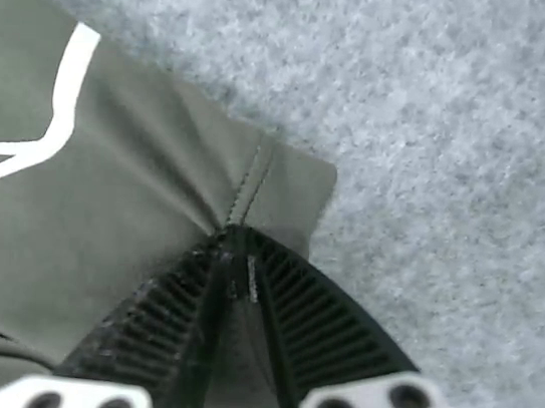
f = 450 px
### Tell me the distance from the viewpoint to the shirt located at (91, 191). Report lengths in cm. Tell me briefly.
The camera is separated from the shirt located at (91, 191) by 11.9 centimeters.

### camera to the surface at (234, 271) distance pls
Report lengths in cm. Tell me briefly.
In camera coordinates, the surface at (234, 271) has a depth of 12.5 centimeters.

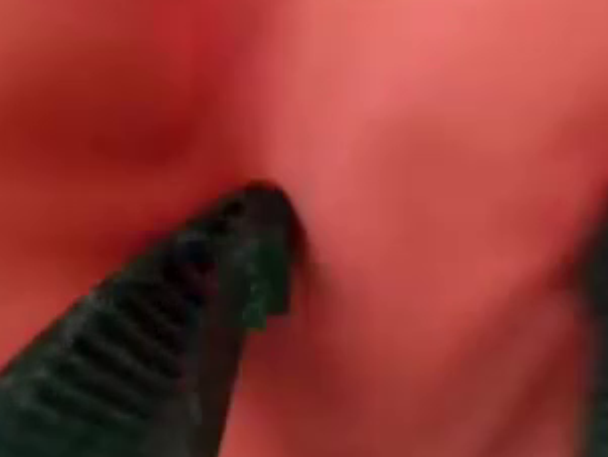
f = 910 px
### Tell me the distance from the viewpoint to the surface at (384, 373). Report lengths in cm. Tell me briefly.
The camera is separated from the surface at (384, 373) by 13.3 centimeters.

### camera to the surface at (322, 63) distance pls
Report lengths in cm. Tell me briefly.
In camera coordinates, the surface at (322, 63) has a depth of 11.8 centimeters.

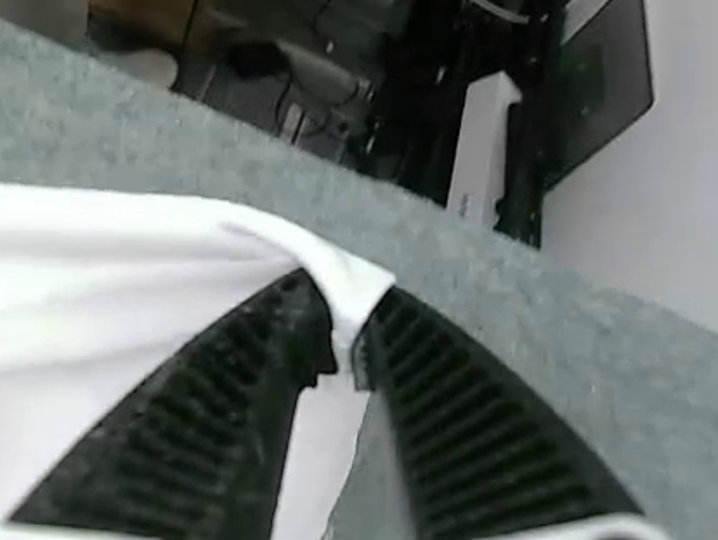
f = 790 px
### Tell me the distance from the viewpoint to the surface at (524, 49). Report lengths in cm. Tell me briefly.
The camera is separated from the surface at (524, 49) by 125.0 centimeters.

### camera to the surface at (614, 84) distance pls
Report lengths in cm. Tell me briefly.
In camera coordinates, the surface at (614, 84) has a depth of 103.1 centimeters.

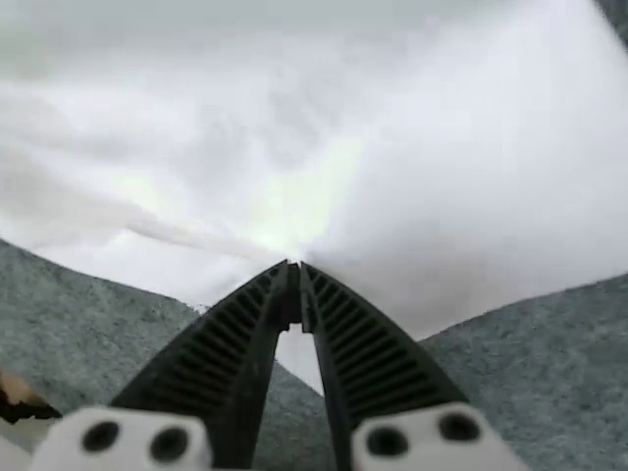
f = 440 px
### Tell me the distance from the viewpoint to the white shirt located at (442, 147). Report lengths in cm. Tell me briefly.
The camera is separated from the white shirt located at (442, 147) by 12.6 centimeters.

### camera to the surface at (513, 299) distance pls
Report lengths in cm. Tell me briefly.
In camera coordinates, the surface at (513, 299) has a depth of 15.0 centimeters.

